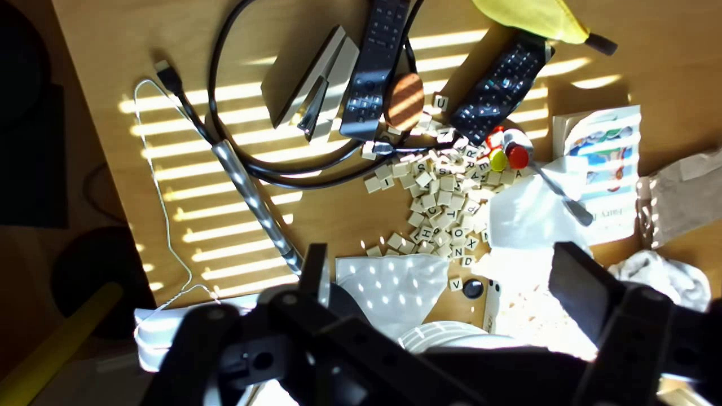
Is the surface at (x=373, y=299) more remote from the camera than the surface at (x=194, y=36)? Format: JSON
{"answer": true}
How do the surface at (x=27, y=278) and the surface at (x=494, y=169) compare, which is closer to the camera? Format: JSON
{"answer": "surface at (x=494, y=169)"}
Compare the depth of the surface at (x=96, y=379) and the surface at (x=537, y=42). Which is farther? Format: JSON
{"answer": "surface at (x=96, y=379)"}
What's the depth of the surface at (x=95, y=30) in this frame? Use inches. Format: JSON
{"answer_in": 18.0}
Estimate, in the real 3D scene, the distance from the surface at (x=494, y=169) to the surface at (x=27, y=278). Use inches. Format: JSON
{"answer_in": 53.7}
